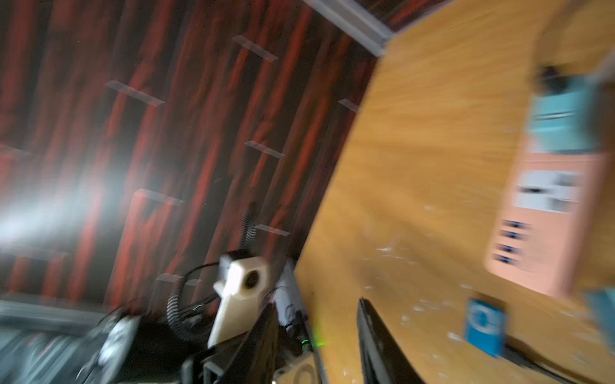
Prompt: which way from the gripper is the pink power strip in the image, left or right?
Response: Right

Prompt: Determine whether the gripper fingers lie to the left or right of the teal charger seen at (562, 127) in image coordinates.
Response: Left

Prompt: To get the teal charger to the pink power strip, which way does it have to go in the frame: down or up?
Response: Down

